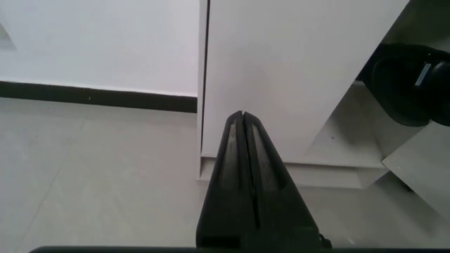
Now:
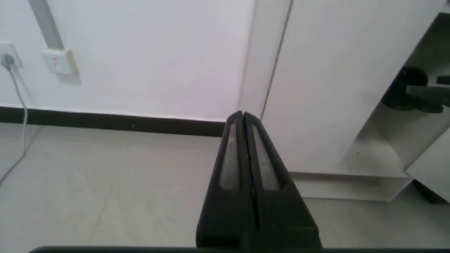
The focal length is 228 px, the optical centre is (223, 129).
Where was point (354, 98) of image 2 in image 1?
[313, 80]
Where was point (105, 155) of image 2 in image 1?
[56, 131]
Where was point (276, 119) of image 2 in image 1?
[217, 103]
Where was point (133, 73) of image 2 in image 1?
[74, 39]
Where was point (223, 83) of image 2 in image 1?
[181, 52]
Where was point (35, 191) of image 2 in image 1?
out of view
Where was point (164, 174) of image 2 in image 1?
[118, 153]
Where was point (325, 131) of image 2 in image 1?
[280, 118]
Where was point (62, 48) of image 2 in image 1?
out of view
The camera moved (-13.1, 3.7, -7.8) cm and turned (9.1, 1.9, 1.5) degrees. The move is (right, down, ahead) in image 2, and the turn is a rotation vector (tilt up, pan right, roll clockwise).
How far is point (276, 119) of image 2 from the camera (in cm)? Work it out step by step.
In image 1: (217, 103)
Lens distortion: small
Without the rotation = (217, 103) rotated by (-9.1, -1.9, -1.5) degrees = (209, 140)
Disparity in x = 209 - 276 = -67 px
Pixels from centre = 209 - 223 = -14 px
Depth = (focal length * move right - pixels from centre * move ahead) / disparity = (228 * (-13.1) - (-14) * (-7.8)) / (-67) = (-2986.8 - 109.2) / (-67) = -3096 / (-67) = 46.2 cm
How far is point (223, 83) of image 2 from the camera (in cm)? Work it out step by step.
In image 1: (181, 52)
Lens distortion: small
Without the rotation = (181, 52) rotated by (-9.1, -1.9, -1.5) degrees = (173, 91)
Disparity in x = 173 - 223 = -50 px
Pixels from centre = 173 - 223 = -50 px
Depth = (focal length * move right - pixels from centre * move ahead) / disparity = (228 * (-13.1) - (-50) * (-7.8)) / (-50) = (-2986.8 - 390) / (-50) = -3376.8 / (-50) = 67.5 cm
